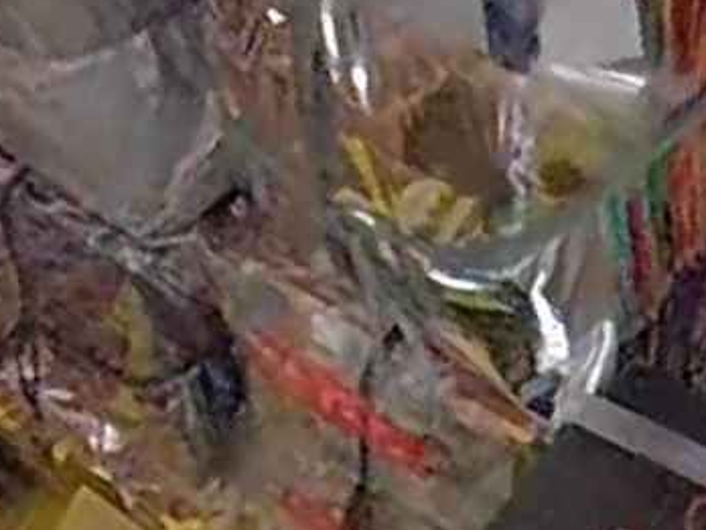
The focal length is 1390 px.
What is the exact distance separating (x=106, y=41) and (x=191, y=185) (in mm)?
143

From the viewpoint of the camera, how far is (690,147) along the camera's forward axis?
1054mm

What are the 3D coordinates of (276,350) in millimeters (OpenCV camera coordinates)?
(-65, 74, 1216)

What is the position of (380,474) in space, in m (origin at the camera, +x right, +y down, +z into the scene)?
(0.024, 0.182, 1.207)

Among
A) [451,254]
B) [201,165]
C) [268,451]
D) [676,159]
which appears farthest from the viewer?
[268,451]

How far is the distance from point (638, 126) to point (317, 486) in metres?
0.639

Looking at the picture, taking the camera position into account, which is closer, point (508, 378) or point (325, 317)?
point (508, 378)

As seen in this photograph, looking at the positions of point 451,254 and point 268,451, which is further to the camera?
point 268,451

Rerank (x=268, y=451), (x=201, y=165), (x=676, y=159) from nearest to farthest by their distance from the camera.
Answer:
(x=676, y=159) → (x=201, y=165) → (x=268, y=451)

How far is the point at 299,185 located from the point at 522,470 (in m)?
0.276

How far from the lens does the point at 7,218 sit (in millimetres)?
1376

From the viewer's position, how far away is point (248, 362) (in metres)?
1.287

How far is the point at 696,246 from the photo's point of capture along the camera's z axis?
1128 mm

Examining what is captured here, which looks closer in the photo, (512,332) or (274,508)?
(512,332)

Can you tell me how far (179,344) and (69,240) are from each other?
13.9 cm

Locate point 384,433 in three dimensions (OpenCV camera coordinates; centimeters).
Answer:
(2.6, 13.6, 112.4)

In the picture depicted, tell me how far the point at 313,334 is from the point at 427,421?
151 mm

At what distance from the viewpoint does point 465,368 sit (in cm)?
102.4

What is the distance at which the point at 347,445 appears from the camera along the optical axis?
1.235 meters

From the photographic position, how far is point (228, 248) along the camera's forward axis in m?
1.193

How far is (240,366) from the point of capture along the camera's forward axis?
1.319 metres

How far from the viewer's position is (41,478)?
6.243 ft

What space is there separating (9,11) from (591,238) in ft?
1.616
